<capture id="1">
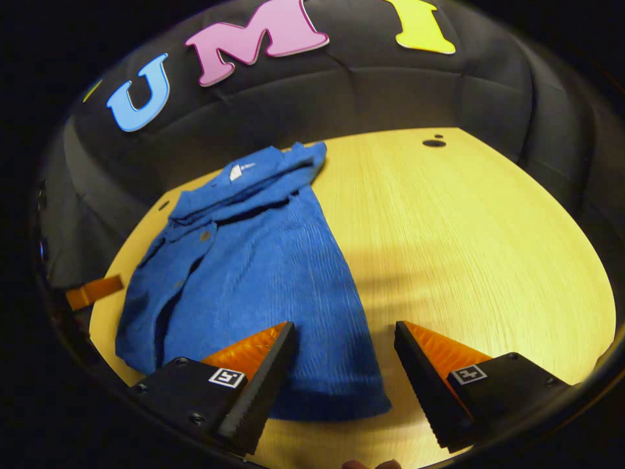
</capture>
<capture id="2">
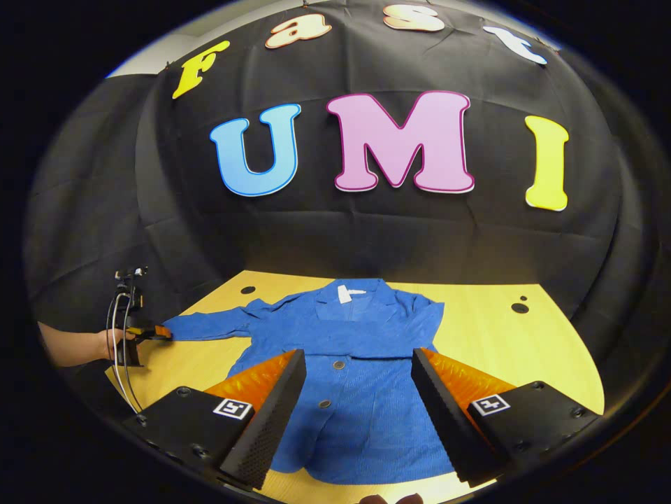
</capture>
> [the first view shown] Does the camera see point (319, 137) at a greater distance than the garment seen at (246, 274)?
Yep
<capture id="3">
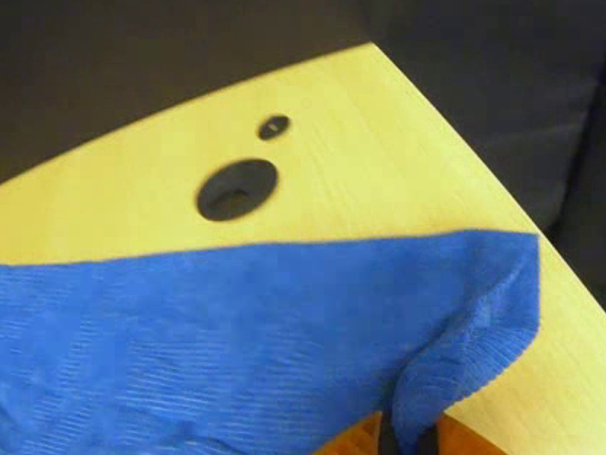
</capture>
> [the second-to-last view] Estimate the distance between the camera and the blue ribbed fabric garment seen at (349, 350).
39 cm
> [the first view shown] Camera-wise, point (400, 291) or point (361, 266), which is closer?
Point (400, 291)
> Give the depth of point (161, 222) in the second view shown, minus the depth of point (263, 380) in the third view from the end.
67 cm
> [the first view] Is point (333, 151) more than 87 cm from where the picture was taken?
Nope
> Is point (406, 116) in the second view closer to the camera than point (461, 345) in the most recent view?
Nope
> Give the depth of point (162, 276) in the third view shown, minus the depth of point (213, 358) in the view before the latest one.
-16 cm
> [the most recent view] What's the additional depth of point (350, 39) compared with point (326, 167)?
11 cm
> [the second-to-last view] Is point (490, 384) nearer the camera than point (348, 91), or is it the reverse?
Point (490, 384)
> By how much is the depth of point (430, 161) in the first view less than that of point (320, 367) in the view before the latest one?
5 cm
